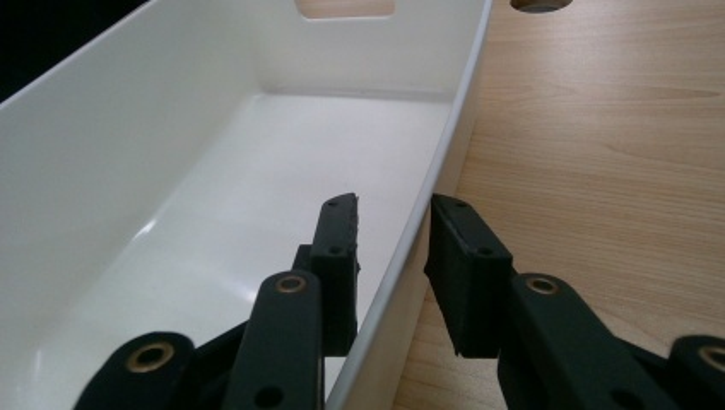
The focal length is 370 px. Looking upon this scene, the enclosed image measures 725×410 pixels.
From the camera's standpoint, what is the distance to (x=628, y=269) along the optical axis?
0.159m

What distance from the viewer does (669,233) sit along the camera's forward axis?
0.165m

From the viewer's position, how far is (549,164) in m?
0.203

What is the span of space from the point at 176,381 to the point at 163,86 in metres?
0.239

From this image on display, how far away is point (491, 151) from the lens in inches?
8.63

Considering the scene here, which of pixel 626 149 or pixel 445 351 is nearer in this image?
pixel 445 351

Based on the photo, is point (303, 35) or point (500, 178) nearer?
point (500, 178)

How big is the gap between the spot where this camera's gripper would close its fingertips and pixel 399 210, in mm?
92

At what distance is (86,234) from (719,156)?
1.107 ft

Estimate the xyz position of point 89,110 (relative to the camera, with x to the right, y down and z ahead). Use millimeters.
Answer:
(-151, -53, 205)

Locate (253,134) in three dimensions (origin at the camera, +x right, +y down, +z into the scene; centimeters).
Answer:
(-8.0, -5.2, 27.5)

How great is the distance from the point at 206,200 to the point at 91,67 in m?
0.095

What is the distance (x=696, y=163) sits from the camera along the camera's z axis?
185 millimetres

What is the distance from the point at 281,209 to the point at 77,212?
0.362ft

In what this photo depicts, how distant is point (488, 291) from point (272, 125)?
23.5cm

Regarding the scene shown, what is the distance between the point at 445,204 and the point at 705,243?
0.473 ft

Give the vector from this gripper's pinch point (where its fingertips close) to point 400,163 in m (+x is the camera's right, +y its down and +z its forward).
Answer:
(0.015, -0.032, 0.114)

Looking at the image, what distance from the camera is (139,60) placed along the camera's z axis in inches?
8.88

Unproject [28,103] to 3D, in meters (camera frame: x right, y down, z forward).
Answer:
(-0.165, -0.050, 0.182)

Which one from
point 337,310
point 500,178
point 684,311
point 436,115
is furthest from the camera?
point 436,115

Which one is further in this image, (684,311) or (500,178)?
(500,178)

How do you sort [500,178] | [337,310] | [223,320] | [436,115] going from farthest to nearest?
[436,115]
[500,178]
[223,320]
[337,310]

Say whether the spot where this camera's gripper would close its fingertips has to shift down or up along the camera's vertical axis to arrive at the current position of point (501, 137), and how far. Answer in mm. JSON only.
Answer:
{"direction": "up", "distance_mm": 47}

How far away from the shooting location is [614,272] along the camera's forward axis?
159 mm

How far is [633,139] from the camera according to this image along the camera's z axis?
0.203 m

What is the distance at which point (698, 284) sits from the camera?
14.9cm

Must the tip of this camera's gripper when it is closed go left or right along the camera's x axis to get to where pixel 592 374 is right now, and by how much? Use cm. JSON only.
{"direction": "right", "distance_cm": 2.2}
